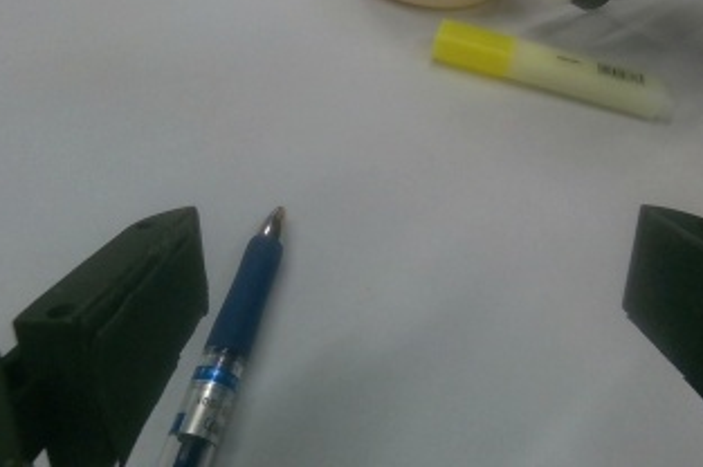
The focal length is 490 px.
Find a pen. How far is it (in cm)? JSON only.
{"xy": [201, 418], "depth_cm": 11.7}
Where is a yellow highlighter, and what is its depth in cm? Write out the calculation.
Location: (472, 48)
Edge pixels: (437, 38), (671, 103)
Size in pixels = √((671 - 437)² + (103 - 38)²) = 243 px
Real size ≈ 11.8 cm
Distance from the camera = focal length · real size / size in pixels = 490 · 11.8 / 243 = 23.8 cm
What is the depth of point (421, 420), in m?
0.132
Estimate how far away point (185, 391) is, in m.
0.130
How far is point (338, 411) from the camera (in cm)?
13.1
